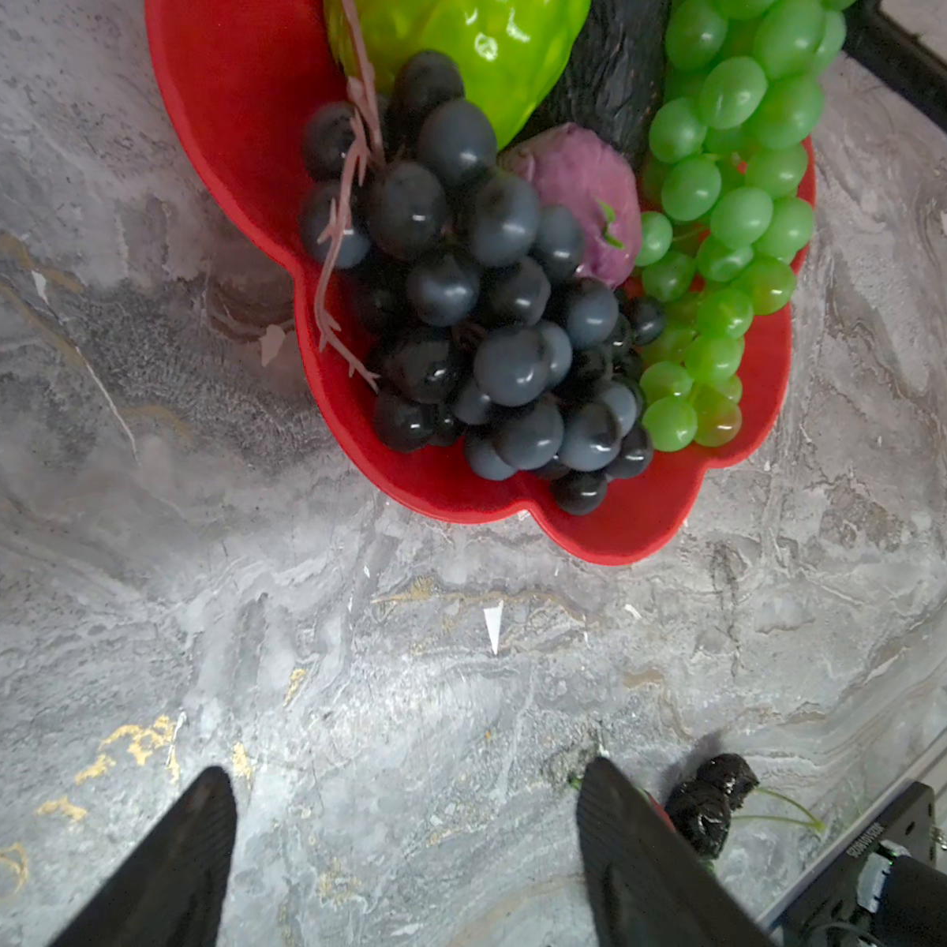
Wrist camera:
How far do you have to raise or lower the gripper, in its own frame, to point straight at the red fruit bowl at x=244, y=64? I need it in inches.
The TCP, moving up or down in the gripper frame to center on the red fruit bowl at x=244, y=64, needs to go 4.6 in up.

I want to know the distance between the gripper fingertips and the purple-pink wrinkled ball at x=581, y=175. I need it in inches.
Around 6.3 in to the purple-pink wrinkled ball at x=581, y=175.

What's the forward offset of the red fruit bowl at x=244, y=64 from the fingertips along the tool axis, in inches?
4.2 in along the approach axis.

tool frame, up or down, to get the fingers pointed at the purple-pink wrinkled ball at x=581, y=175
In the end effector's frame, pointing straight at the purple-pink wrinkled ball at x=581, y=175 requires the gripper to move up.

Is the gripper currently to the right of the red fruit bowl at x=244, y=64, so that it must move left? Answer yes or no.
Yes.

